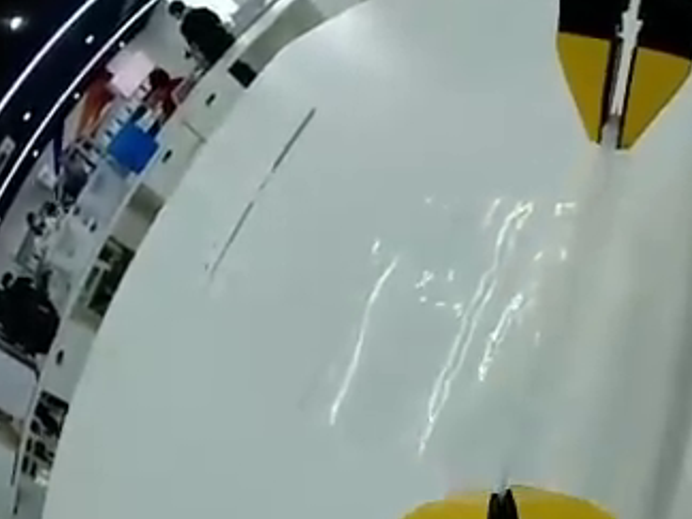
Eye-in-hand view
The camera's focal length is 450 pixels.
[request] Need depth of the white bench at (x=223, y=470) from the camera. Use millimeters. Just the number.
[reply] 339
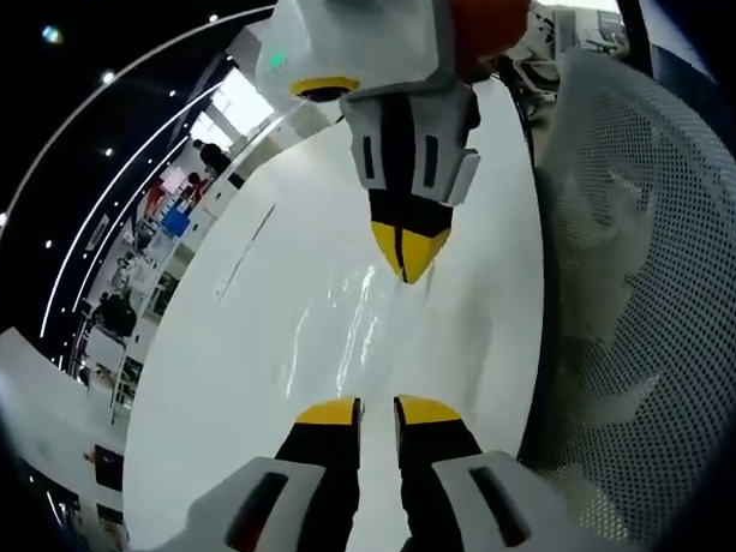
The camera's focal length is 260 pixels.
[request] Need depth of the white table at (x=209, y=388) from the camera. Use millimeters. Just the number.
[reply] 348
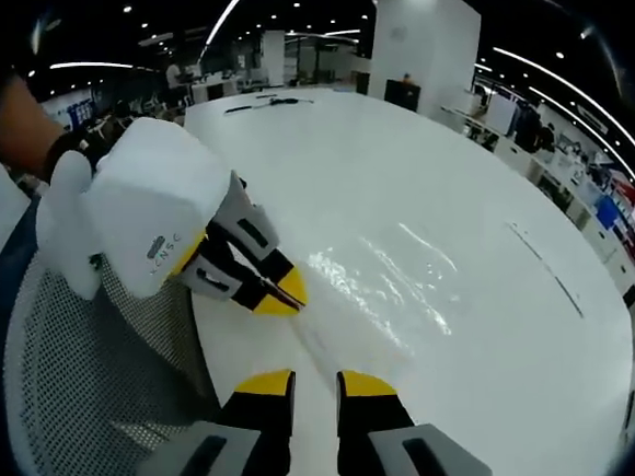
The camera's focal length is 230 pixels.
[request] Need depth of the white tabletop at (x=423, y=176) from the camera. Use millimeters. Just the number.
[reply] 462
